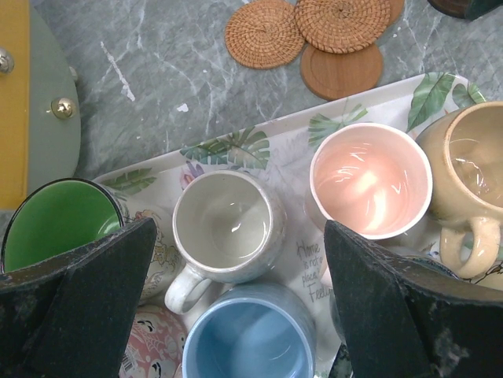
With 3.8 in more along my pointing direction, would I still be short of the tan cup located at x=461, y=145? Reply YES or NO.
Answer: YES
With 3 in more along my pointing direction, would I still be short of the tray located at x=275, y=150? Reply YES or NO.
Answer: YES
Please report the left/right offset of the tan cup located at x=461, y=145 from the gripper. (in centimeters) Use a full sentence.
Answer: The lateral move that lines the hand up with the tan cup located at x=461, y=145 is 19.0 cm right.
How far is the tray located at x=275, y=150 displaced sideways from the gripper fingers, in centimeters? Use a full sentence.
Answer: Centering the tool tip on the tray located at x=275, y=150 calls for a sideways translation of 2.3 cm right.
